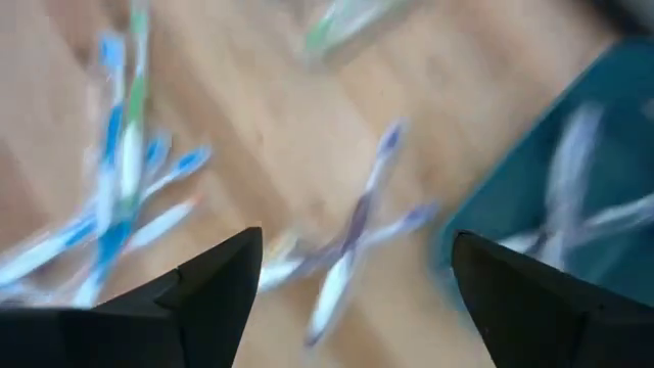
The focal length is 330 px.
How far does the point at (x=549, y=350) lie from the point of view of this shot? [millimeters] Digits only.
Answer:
66
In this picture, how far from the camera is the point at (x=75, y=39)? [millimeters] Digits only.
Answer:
296
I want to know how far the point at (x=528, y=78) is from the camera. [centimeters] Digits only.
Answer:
28.6
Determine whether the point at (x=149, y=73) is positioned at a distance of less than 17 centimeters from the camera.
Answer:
no
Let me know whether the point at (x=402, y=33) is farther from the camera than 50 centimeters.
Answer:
no
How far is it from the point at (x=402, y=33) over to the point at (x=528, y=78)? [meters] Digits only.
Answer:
0.117
